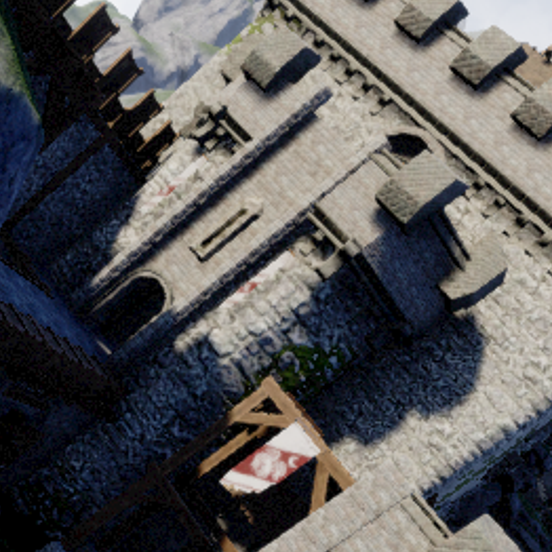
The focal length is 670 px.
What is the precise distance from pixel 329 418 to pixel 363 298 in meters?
4.67

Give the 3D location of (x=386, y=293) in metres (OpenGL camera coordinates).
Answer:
(3.28, -0.73, -22.81)

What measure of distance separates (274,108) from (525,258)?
32.3ft

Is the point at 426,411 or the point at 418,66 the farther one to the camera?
the point at 418,66

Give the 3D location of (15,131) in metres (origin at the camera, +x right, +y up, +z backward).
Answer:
(-5.01, 2.77, -12.91)

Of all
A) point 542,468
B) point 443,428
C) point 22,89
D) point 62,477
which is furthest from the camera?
point 542,468

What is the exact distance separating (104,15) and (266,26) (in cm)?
1144

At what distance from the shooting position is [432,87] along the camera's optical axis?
93.4 feet

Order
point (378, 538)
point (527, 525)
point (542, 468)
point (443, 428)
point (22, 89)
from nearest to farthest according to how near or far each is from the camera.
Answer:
point (22, 89) → point (378, 538) → point (443, 428) → point (542, 468) → point (527, 525)

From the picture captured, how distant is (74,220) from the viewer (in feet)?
82.7

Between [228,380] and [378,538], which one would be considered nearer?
[378,538]

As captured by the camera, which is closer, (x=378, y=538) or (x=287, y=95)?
(x=378, y=538)

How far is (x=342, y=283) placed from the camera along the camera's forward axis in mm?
22802

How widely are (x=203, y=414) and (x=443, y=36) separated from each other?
1686 centimetres

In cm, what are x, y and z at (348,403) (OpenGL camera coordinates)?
(249, -464, -2484)

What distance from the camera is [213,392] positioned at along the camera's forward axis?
2236 centimetres

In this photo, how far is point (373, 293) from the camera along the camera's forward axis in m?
22.8

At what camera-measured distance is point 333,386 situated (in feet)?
82.6

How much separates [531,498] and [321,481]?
37.3 m

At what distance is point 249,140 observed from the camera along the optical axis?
80.0 ft

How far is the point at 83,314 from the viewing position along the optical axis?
928 inches

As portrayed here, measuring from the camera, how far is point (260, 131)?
24.4 metres

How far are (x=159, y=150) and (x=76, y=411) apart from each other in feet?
37.6
